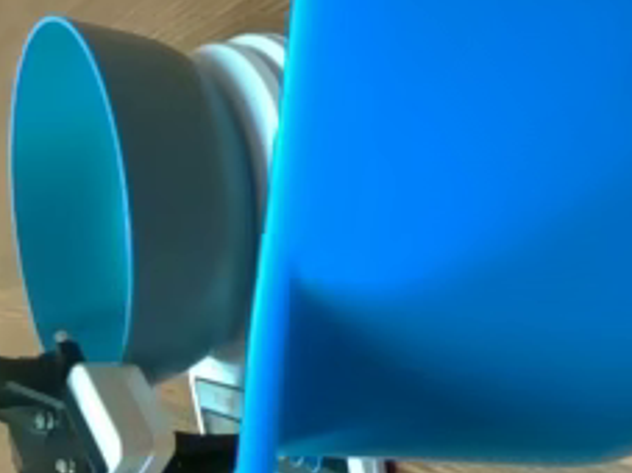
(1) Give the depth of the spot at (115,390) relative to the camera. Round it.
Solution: 30 centimetres
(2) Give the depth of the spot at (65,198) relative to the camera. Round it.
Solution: 45 centimetres
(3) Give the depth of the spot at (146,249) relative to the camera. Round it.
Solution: 31 centimetres
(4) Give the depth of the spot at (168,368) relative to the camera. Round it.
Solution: 34 centimetres
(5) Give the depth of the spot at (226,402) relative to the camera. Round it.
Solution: 45 centimetres
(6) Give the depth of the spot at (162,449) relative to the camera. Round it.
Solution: 29 centimetres
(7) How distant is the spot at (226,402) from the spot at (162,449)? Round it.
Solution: 16 centimetres
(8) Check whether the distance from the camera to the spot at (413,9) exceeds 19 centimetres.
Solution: no
